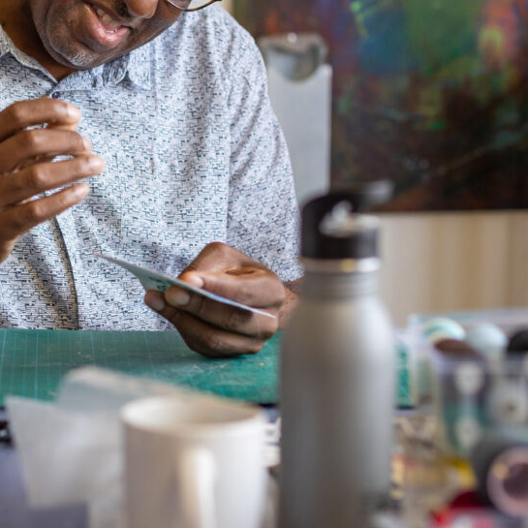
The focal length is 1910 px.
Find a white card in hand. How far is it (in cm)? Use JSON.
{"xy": [168, 281], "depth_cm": 140.2}
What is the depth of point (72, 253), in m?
1.73
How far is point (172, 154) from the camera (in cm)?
180.5
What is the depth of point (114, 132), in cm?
178.5
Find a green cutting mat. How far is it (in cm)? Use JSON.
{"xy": [138, 357], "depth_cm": 148.6}
